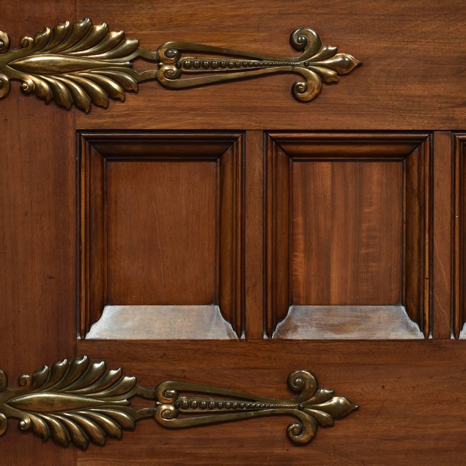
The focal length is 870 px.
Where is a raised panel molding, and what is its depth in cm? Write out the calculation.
Position in the image: (160, 236)
Endpoints: (158, 133), (162, 338)
Apparent size = sqrt((162 - 158)^2 + (338 - 133)^2) = 205 px
Real size: about 25.0 cm
Distance = focal length * real size / apparent size = 870 * 25.0 / 205 = 106.1 cm
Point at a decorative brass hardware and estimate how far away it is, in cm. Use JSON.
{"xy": [111, 69], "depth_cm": 104.6}
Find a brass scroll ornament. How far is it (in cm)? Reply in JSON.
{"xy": [109, 405], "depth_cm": 105.0}
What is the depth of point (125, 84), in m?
1.045
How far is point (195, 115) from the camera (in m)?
1.049
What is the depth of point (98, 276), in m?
1.062
